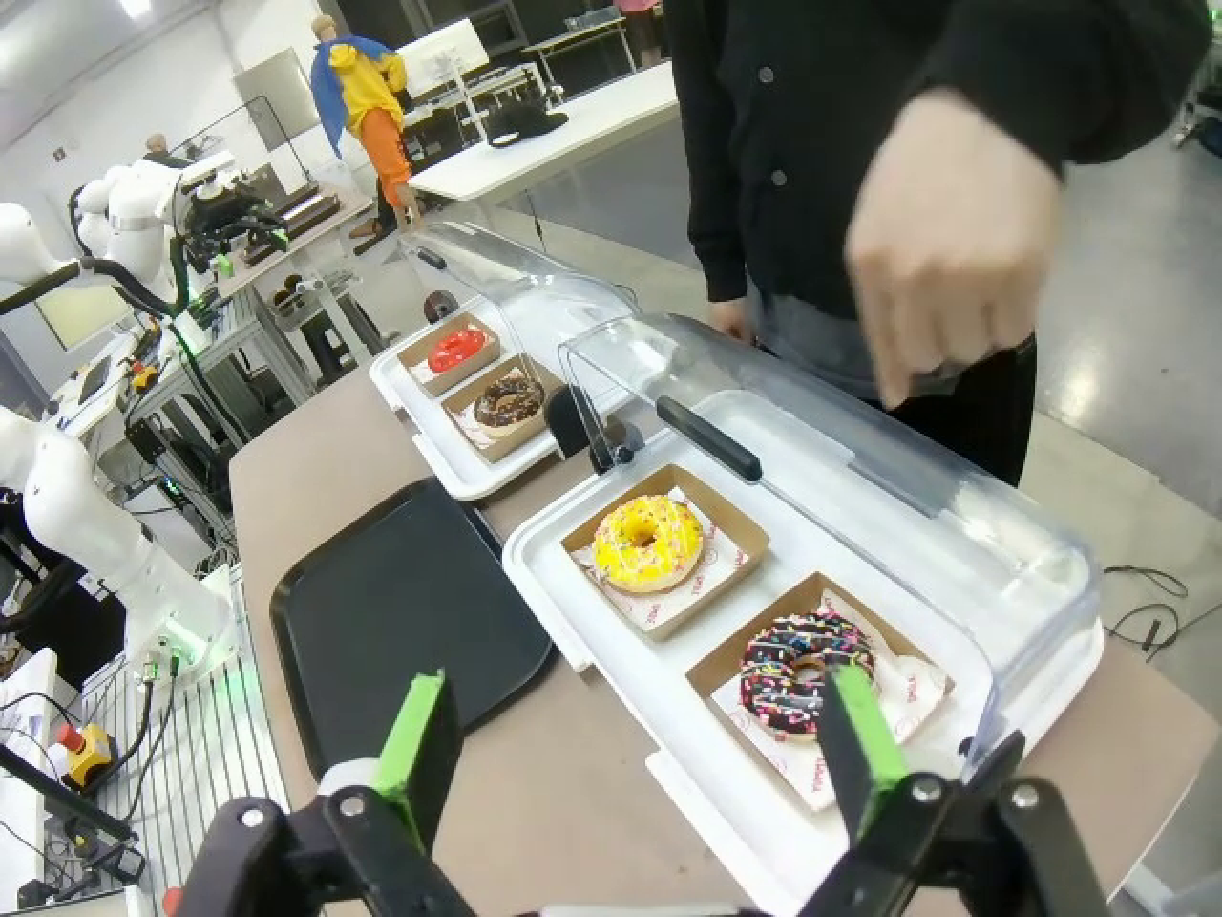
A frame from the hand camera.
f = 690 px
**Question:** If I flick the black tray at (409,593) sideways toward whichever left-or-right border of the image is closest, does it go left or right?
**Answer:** Left.

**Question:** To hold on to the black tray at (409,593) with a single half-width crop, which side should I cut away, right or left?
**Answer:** Right.

